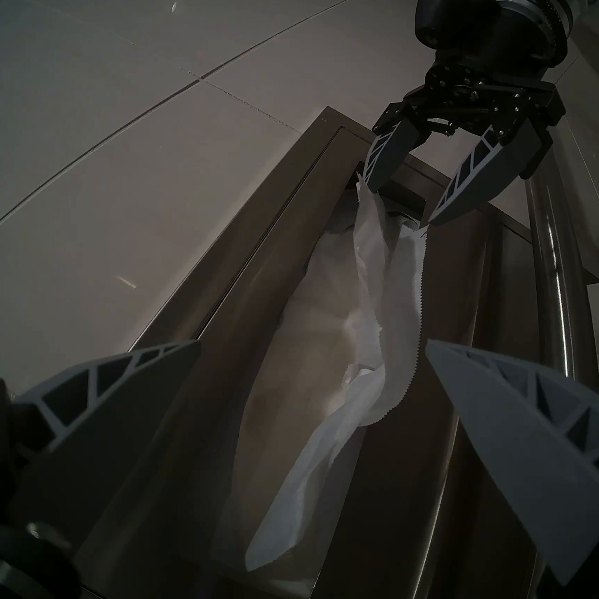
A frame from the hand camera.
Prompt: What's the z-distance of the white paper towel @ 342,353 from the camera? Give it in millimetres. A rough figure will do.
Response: 228

